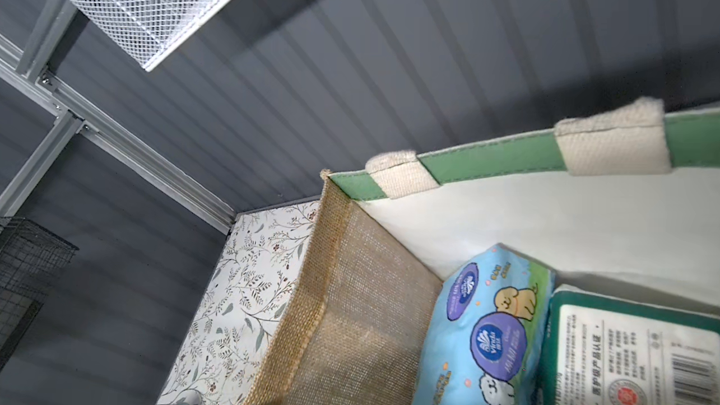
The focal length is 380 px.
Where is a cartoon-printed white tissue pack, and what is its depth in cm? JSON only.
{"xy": [489, 315], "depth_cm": 25.0}
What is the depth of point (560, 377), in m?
0.224
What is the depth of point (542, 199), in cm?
21.6
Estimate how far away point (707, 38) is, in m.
0.325
